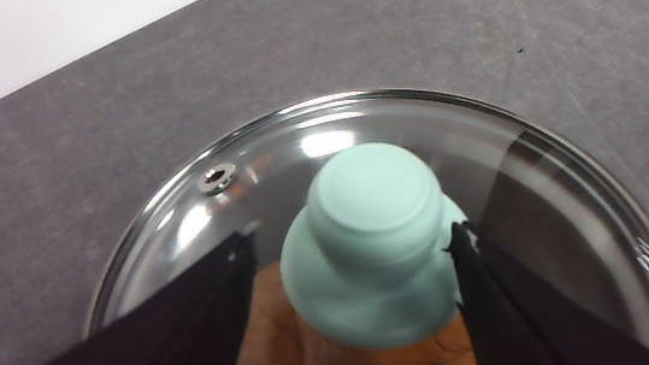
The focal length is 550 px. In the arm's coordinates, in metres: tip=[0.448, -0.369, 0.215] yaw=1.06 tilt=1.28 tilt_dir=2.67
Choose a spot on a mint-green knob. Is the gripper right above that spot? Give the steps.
Mint-green knob: at (371, 231)
Spot straight below the gripper: (360, 241)
Offset right in the image ≈ 0.003 m
Offset up in the image ≈ -0.004 m
Image right, in the arm's axes = (cos(yaw), sin(yaw)) = (cos(1.06), sin(1.06)) = (0.489, 0.872)
Image up, in the arm's axes = (-sin(yaw), cos(yaw)) = (-0.872, 0.489)
Move = offset right × image right + offset up × image up = 0.003 × (0.489, 0.872) + (-0.004) × (-0.872, 0.489) = (0.005, 0.001) m
New position = tip + move = (0.448, -0.369) + (0.005, 0.001) = (0.453, -0.368) m
Length of the move = √(0.005² + 0.001²) = 0.005 m
Lined up (within 0.02 m)? 0.005 < 0.02, so yes
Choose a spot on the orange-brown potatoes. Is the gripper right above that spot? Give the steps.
Orange-brown potatoes: at (269, 328)
Spot straight below the gripper: (360, 241)
Offset right in the image ≈ -0.030 m
Offset up in the image ≈ 0.005 m (as if seen from straight overhead; perspective puts the point's pixel below the landing spot)
Image right, in the arm's axes = (cos(yaw), sin(yaw)) = (cos(1.06), sin(1.06)) = (0.489, 0.872)
Image up, in the arm's axes = (-sin(yaw), cos(yaw)) = (-0.872, 0.489)
Move = offset right × image right + offset up × image up = -0.030 × (0.489, 0.872) + 0.005 × (-0.872, 0.489) = (-0.019, -0.024) m
New position = tip + move = (0.448, -0.369) + (-0.019, -0.024) = (0.429, -0.393) m
Length of the move = √((-0.019)² + (-0.024)²) = 0.031 m
Lined up (within 0.02 m)? 0.031 ≥ 0.02, so no
